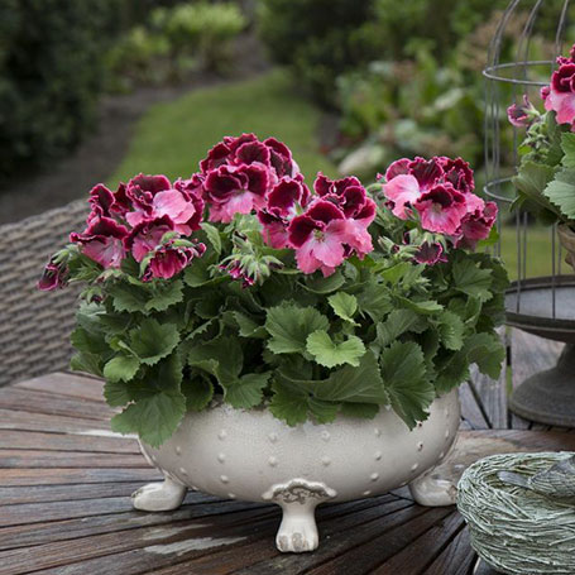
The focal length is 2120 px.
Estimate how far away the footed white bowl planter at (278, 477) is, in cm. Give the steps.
Endpoints: (140, 446), (459, 425)
Real size ≈ 25.0 cm
Apparent size = sqrt((459 - 140)^2 + (446 - 425)^2) = 320 px
Depth = focal length * real size / apparent size = 2120 * 25.0 / 320 = 165.6 cm
